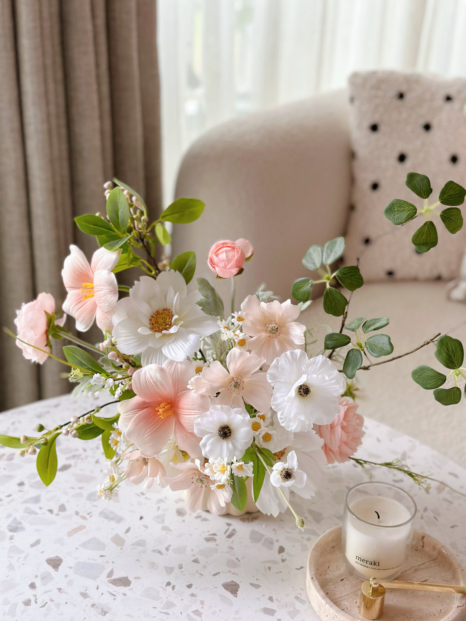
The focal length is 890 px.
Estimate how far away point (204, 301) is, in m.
0.850
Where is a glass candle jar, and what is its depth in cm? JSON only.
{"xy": [378, 530], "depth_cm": 86.1}
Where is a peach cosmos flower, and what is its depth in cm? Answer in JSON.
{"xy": [163, 409], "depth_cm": 83.0}
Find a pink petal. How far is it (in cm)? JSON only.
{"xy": [76, 269], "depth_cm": 87.7}
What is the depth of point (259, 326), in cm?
83.5
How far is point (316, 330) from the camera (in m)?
0.924
